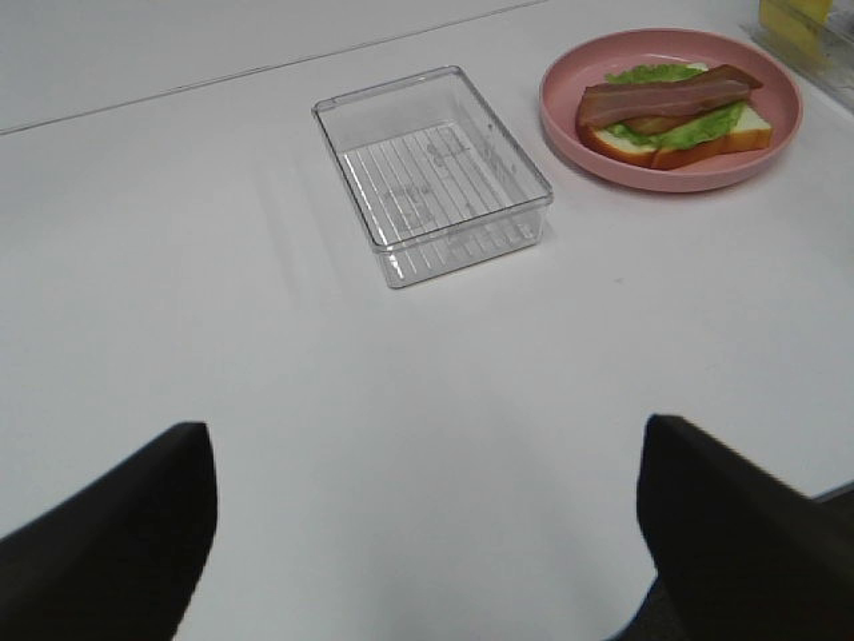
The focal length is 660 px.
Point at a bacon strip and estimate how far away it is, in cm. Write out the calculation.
Location: (609, 103)
Edges: (579, 109), (760, 82)
Span in the image = sqrt((760 - 579)^2 + (109 - 82)^2) = 183 px
Actual span: about 15.0 cm
Distance = focal length * actual span / span in the image = 660 * 15.0 / 183 = 54.1 cm
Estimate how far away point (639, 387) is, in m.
0.41
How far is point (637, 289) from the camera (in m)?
0.46
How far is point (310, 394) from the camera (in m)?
0.42
